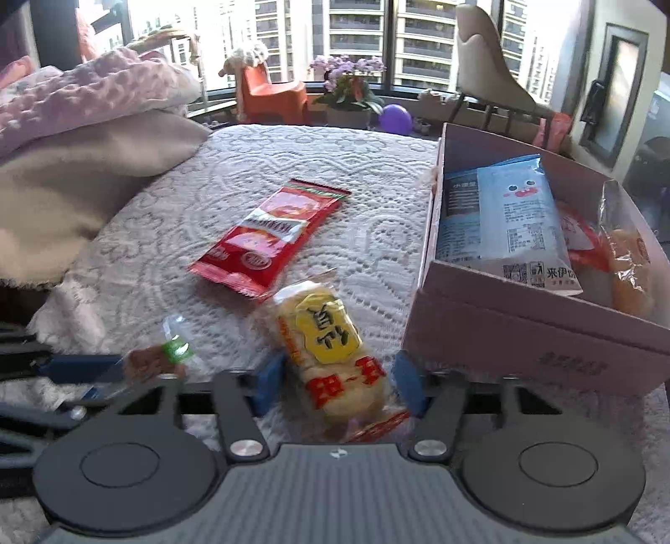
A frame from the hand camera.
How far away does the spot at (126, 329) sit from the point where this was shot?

Depth: 17.5 cm.

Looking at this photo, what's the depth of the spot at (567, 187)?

That's 23.0 cm.

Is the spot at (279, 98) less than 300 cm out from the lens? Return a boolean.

true

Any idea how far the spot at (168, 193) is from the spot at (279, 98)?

It's about 147.3 cm.

